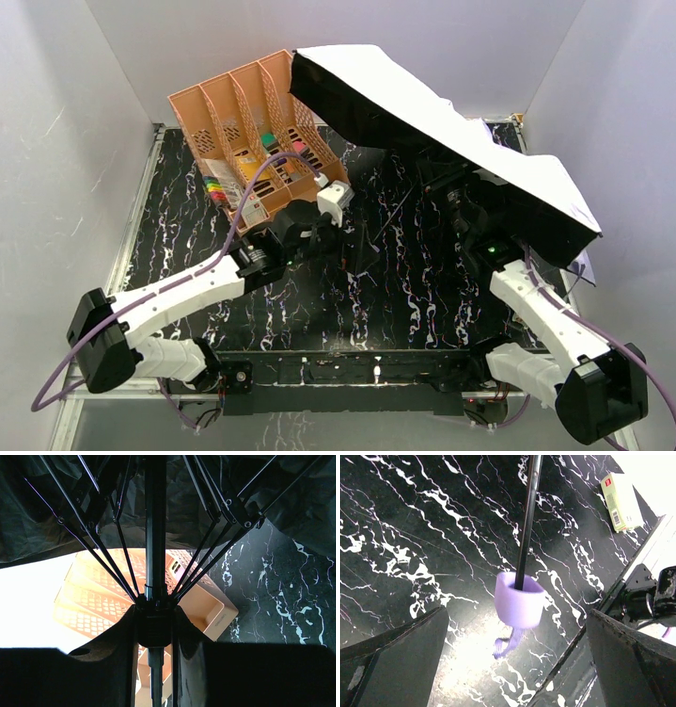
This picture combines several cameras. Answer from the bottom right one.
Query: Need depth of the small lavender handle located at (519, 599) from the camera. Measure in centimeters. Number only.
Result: 14
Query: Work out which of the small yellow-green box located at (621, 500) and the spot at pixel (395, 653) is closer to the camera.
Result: spot at pixel (395, 653)
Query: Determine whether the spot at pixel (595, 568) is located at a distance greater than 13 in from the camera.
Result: yes
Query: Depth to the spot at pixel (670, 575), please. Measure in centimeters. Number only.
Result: 35
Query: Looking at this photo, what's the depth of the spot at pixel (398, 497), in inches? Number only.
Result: 13
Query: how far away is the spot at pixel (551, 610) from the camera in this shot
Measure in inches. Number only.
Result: 15
